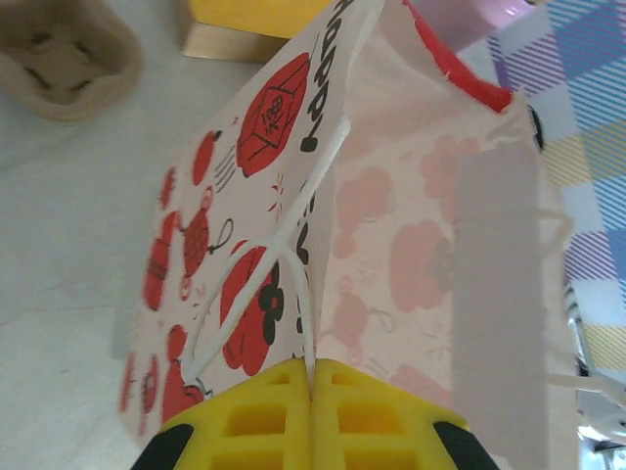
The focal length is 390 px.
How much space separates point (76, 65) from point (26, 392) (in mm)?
278

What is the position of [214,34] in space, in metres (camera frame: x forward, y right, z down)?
(0.373, -0.091, -0.197)

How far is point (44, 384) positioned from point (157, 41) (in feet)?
1.099

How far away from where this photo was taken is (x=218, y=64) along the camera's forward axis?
1.372 ft

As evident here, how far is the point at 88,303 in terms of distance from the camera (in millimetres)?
334

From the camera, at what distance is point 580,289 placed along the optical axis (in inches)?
28.10

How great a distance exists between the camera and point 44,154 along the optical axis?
329 millimetres

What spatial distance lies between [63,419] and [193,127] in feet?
0.950

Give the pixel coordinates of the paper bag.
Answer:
(391, 245)

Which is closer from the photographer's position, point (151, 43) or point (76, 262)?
point (76, 262)

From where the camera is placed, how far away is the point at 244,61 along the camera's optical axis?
0.430 metres

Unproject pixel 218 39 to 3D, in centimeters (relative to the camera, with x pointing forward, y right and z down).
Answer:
(38.1, -8.9, -19.6)

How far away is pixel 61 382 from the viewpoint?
31.8 centimetres

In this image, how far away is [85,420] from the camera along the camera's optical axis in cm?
32.4

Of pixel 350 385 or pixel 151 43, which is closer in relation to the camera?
pixel 350 385

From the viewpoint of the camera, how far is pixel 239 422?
0.071 meters

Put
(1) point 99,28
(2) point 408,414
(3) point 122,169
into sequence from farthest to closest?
(3) point 122,169 → (1) point 99,28 → (2) point 408,414

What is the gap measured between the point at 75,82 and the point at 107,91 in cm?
5.0
